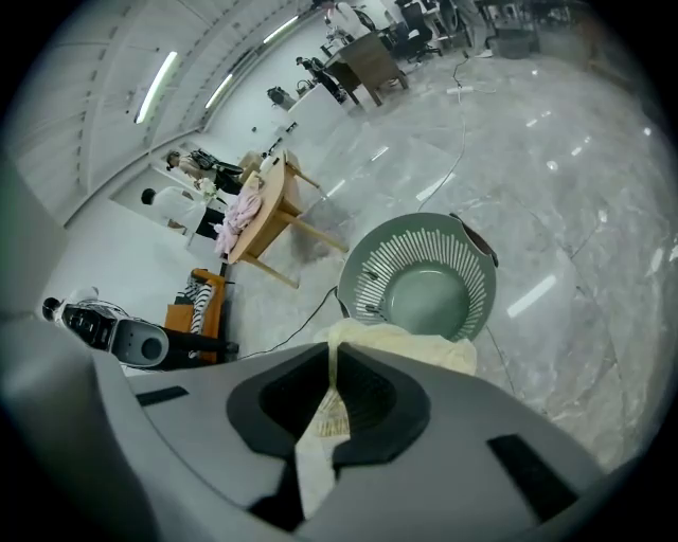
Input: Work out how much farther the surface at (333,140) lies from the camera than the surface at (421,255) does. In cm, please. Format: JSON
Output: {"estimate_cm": 116.0}
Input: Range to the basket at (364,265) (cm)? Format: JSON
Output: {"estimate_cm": 48.4}
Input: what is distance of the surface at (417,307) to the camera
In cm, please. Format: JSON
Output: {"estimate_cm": 53.8}
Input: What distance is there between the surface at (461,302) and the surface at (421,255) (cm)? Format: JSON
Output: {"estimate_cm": 20.6}
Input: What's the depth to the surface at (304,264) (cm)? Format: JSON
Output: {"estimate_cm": 110.2}
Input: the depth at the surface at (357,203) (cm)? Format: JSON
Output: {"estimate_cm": 97.8}
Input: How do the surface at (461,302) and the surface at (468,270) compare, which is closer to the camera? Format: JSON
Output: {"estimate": "surface at (468,270)"}
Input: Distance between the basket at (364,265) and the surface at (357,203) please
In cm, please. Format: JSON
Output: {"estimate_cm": 63.3}
